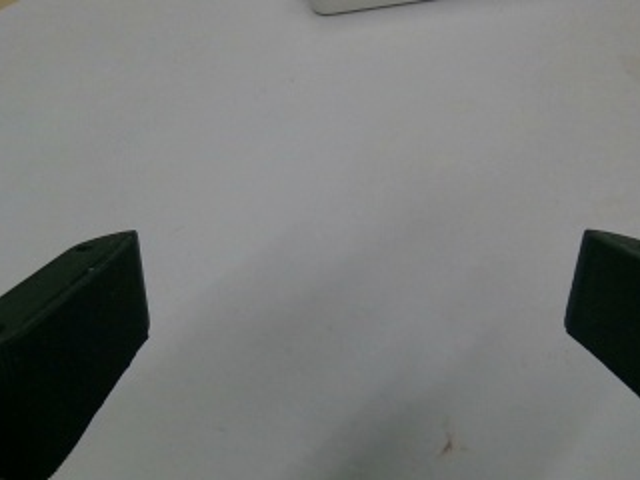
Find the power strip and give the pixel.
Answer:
(361,7)

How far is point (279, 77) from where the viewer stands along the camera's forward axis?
0.243 metres

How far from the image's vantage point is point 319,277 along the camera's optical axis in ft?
0.583

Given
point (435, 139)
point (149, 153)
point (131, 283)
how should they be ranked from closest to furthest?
point (131, 283) → point (435, 139) → point (149, 153)

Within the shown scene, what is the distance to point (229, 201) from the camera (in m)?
0.203

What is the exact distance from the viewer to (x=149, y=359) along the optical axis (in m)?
0.171

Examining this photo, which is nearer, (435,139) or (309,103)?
(435,139)

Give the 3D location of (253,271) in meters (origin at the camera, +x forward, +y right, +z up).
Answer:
(0.183, -0.028, -0.013)

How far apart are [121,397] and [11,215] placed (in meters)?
0.122

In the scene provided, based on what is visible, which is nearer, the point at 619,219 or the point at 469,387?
the point at 469,387

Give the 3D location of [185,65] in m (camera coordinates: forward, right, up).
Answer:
(0.260, -0.081, 0.106)

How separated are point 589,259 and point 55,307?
97mm

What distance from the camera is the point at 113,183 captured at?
22.0cm

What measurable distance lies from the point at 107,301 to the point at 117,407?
106mm

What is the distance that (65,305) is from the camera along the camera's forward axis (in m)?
0.068

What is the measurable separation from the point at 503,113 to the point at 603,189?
0.058 meters

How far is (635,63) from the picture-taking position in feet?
0.681

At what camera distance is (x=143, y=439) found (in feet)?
0.513
